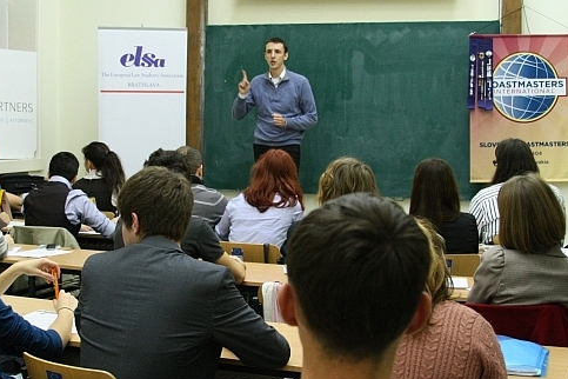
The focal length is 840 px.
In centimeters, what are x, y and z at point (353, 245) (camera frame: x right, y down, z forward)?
(9, 7, 105)

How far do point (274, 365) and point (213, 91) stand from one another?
5.42m

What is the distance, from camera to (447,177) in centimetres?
426

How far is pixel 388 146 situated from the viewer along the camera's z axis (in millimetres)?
7403

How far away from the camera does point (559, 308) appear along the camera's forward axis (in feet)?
10.0

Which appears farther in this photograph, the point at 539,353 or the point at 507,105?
the point at 507,105

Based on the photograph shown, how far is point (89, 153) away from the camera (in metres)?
6.32

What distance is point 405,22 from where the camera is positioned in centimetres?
729

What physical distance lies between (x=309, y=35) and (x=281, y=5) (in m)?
0.40

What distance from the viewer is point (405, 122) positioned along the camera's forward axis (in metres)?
7.34

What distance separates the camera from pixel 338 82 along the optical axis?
742cm

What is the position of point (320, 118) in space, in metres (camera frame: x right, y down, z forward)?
(0.32, -0.63, 7.49)

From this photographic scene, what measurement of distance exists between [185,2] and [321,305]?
7.12 meters

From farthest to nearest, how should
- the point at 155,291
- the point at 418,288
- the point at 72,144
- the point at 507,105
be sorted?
the point at 72,144
the point at 507,105
the point at 155,291
the point at 418,288

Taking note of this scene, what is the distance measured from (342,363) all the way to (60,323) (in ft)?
6.70

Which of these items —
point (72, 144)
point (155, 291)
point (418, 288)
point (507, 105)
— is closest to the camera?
point (418, 288)

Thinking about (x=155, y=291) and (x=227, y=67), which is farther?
(x=227, y=67)

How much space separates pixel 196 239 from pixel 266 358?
1.23 metres

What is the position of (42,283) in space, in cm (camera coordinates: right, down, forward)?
(-161, 63, 560)

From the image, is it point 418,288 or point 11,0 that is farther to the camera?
point 11,0

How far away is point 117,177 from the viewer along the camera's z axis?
20.7 feet

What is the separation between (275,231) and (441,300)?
2831 millimetres

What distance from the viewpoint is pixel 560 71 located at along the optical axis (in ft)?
23.1
